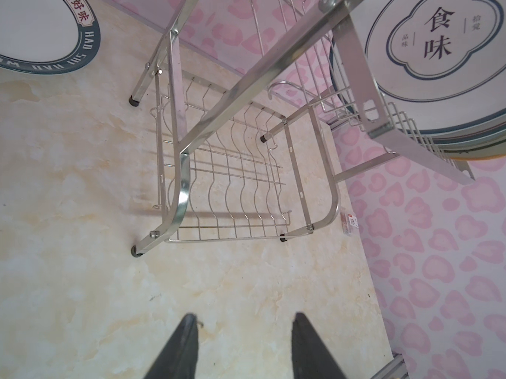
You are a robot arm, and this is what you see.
> Say whether the arm needs to shift left or right to align with the dish rack located at <211, 205>.
left
> If the hand keeps moving straight where it points, how far until the fingertips are level with the dish rack located at <211, 205> in inches? Round it. Just the number.
13
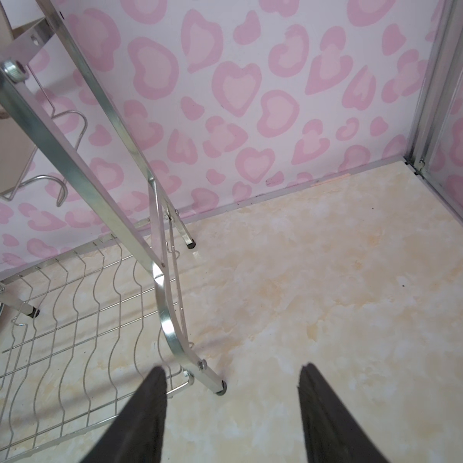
> Say whether the arm needs to shift left or right to align with the dish rack located at <68, 332>.
left
> If the hand keeps moving straight where it points, how far until the fingertips are level with the dish rack located at <68, 332> in inches? Round it. Just the number.
10
